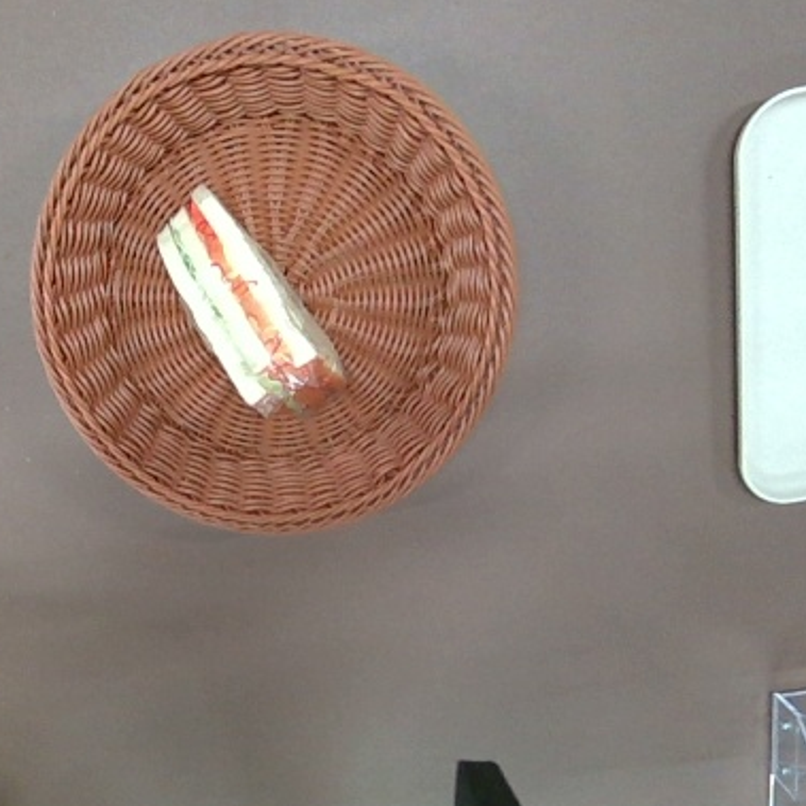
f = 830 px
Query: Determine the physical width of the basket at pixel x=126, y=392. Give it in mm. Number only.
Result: 292
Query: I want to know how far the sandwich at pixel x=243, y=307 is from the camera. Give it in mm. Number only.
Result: 454
